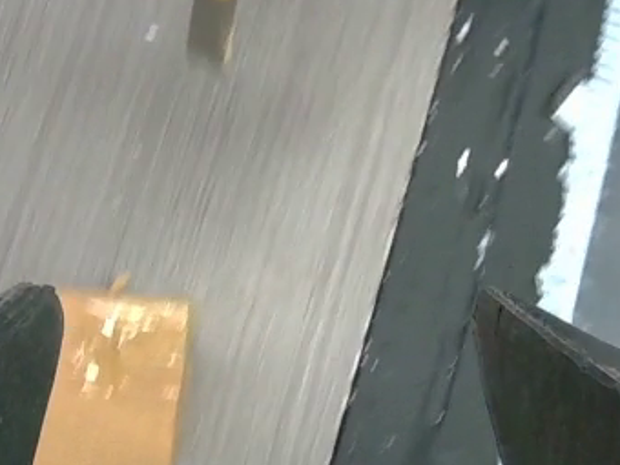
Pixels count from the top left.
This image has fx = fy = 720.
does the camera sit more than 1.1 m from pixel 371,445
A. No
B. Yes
A
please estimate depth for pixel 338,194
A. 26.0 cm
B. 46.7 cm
B
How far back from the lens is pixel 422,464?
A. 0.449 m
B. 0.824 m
A
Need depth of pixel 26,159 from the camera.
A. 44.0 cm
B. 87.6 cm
A
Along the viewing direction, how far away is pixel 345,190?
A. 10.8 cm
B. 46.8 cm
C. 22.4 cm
B
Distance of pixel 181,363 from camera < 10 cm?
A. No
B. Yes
A
